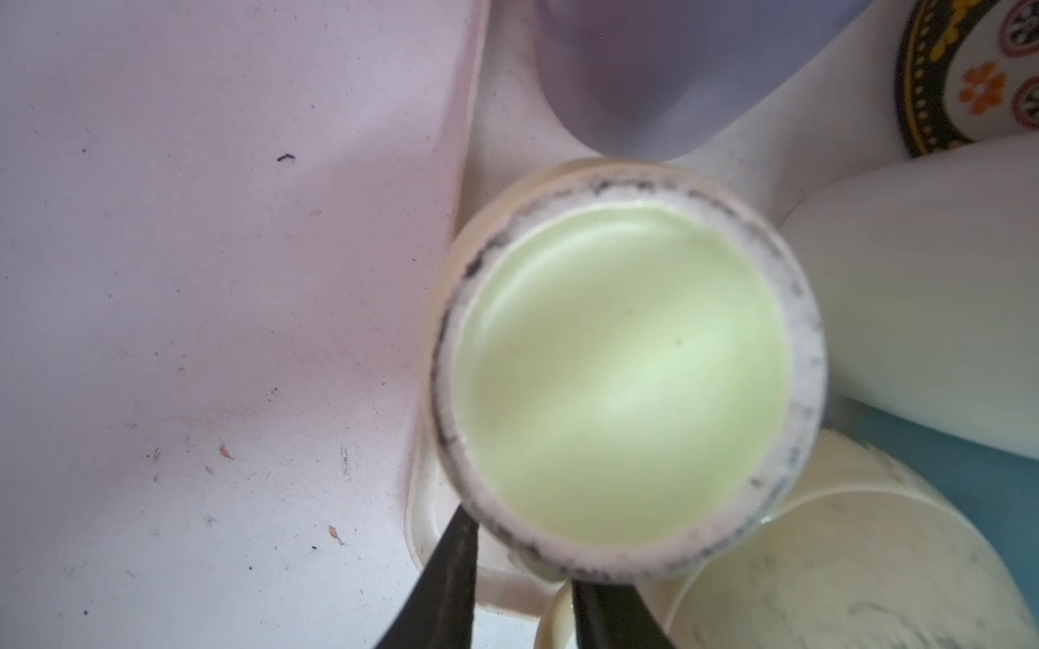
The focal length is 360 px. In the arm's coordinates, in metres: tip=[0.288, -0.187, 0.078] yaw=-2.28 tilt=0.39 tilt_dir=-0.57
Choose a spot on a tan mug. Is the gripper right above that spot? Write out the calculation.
Tan mug: pixel (867, 569)
Going straight down, the gripper lands at: (527, 427)
Offset right in the image ≈ 0.075 m
Offset up in the image ≈ 0.002 m
Image right, in the arm's axes = (cos(yaw), sin(yaw)) = (cos(-2.28), sin(-2.28)) = (-0.651, -0.759)
Image up, in the arm's axes = (-sin(yaw), cos(yaw)) = (0.759, -0.651)
Move = offset right × image right + offset up × image up = 0.075 × (-0.651, -0.759) + 0.002 × (0.759, -0.651) = (-0.047, -0.058) m
Target = tip + move = (0.288, -0.187) + (-0.047, -0.058) = (0.241, -0.245) m
Distance to move = √((-0.047)² + (-0.058)²) = 0.075 m
Lined up (within 0.02 m)? 0.075 ≥ 0.02, so no
